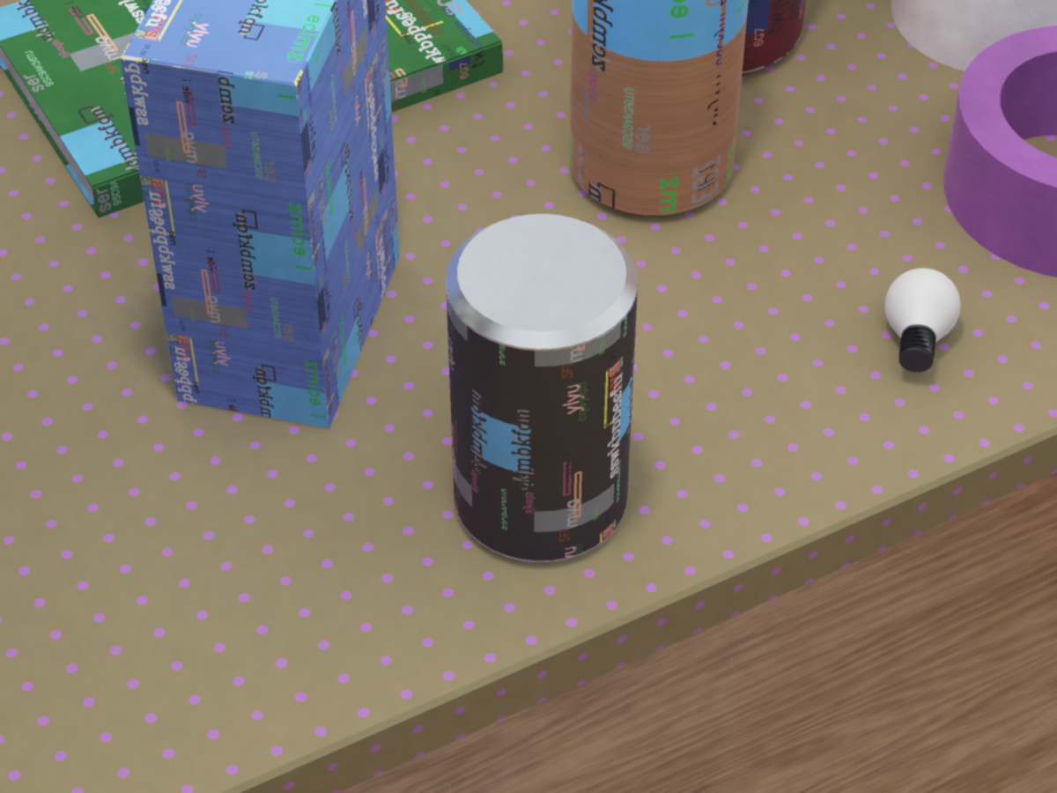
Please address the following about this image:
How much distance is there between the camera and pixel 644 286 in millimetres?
944

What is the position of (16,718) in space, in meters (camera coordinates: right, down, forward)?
(-0.180, 0.113, 0.797)

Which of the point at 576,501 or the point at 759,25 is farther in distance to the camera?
the point at 759,25

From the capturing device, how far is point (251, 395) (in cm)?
88.6

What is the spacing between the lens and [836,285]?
94.5 cm

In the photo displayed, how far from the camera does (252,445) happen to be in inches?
34.81

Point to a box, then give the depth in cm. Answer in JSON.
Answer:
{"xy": [266, 194], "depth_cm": 80.3}

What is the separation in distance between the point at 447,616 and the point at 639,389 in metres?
0.14

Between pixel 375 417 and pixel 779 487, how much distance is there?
0.16 meters

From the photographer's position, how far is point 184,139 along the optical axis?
794 mm

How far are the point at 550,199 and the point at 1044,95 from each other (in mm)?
222

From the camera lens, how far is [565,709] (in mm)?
1650

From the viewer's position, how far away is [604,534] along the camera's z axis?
2.767ft

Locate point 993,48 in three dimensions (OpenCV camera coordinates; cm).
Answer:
(20.0, -15.0, 97.5)

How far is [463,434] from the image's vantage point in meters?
0.81

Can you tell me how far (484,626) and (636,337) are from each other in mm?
159

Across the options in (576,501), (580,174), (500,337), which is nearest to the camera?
(500,337)

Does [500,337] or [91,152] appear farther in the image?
[91,152]
